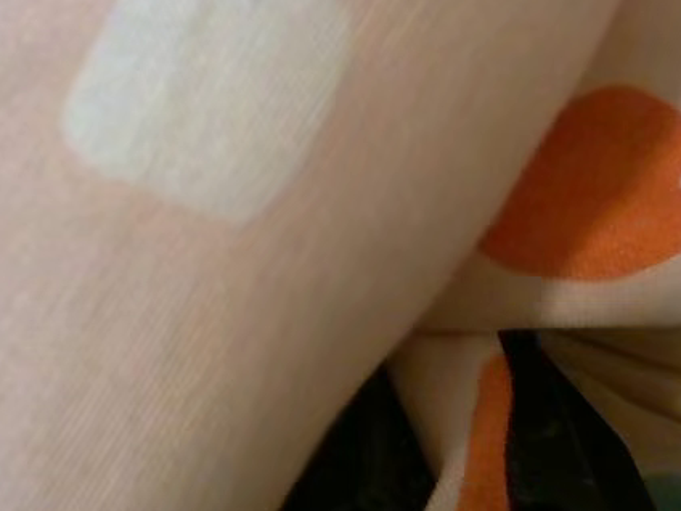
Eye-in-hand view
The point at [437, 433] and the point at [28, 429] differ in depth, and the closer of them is the point at [28, 429].
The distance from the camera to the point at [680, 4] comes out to 6.6cm.
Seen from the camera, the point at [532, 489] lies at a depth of 6.8cm.
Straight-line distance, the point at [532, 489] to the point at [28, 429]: 4.9cm.
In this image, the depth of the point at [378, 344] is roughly 6.8cm.
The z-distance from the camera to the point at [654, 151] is 7.0cm.
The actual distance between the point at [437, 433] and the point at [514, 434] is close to 0.9cm.
